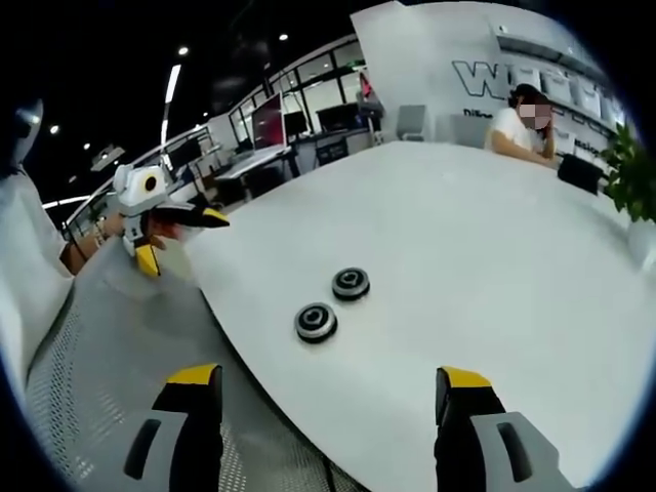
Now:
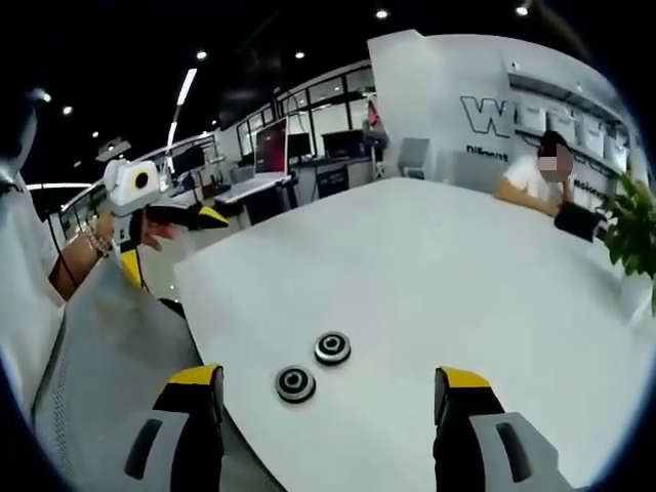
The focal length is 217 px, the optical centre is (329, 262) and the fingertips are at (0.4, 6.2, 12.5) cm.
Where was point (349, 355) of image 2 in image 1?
[367, 289]
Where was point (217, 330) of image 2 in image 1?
[230, 293]
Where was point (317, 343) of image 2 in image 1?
[334, 280]
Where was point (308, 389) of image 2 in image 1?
[329, 325]
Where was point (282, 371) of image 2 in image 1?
[301, 310]
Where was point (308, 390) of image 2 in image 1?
[328, 326]
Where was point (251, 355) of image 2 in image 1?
[267, 305]
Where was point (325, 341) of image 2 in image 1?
[343, 277]
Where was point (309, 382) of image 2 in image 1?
[329, 318]
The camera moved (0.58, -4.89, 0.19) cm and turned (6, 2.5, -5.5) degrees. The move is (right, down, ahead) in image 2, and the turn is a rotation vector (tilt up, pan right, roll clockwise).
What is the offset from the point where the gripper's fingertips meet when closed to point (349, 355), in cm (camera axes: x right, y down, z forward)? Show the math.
In image 1: (367, 289)
Lens distortion: too large to triangulate
Estimated depth ~ 23.7 cm
Right of the camera ~ 2.2 cm
Down from the camera ~ 10.9 cm
From the fingertips = (right, down, depth) - fingertips = (2.2, 10.9, 23.7) - (0.4, 6.2, 12.5) = (1.8, 4.7, 11.2) cm
Between the fingers? no
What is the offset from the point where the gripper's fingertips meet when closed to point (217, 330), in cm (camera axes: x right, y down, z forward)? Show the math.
In image 1: (230, 293)
Lens distortion: too large to triangulate
Estimated depth ~ 29.5 cm
Right of the camera ~ -17.5 cm
Down from the camera ~ 10.7 cm
From the fingertips = (right, down, depth) - fingertips = (-17.5, 10.7, 29.5) - (0.4, 6.2, 12.5) = (-17.9, 4.5, 17.0) cm
Between the fingers? no
